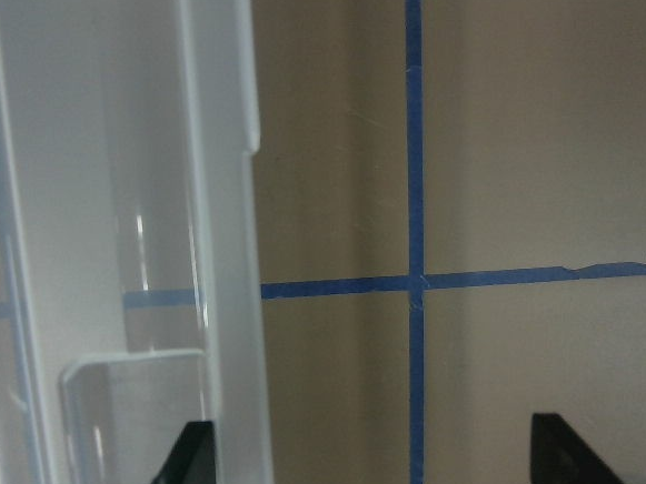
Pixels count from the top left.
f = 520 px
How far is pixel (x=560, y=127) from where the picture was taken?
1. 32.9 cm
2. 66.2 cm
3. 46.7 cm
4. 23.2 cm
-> 1. 32.9 cm
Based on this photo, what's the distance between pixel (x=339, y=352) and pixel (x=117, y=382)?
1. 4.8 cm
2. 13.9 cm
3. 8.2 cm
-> 2. 13.9 cm
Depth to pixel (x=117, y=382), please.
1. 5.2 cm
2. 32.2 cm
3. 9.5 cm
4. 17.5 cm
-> 2. 32.2 cm
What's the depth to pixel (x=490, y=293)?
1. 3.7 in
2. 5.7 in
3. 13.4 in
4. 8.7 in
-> 3. 13.4 in
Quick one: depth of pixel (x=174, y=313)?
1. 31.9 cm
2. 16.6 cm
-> 1. 31.9 cm
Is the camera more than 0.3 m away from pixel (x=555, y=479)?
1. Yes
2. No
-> 2. No
